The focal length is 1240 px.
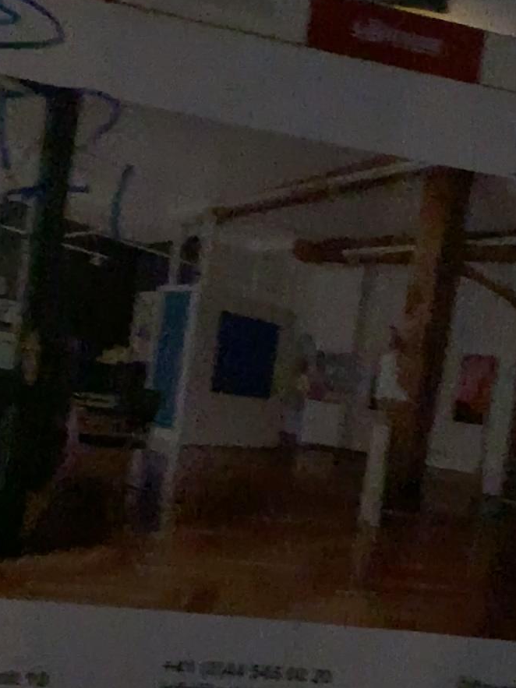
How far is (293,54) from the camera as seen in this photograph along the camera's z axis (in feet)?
10.9

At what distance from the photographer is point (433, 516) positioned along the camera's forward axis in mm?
3448

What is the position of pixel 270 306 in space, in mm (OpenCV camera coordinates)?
(32, -100, 3298)

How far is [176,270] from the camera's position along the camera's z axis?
3.22 m

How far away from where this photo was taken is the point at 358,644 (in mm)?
3398

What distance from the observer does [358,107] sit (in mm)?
3362

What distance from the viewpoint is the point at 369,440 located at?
339cm

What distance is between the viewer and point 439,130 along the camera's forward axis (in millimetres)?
3430

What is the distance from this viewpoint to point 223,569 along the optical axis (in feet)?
10.8

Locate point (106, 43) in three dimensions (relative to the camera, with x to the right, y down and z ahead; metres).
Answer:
(-0.38, -0.76, 3.18)

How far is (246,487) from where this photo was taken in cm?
331

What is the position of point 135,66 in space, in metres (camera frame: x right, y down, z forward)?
(-0.31, -0.70, 3.19)
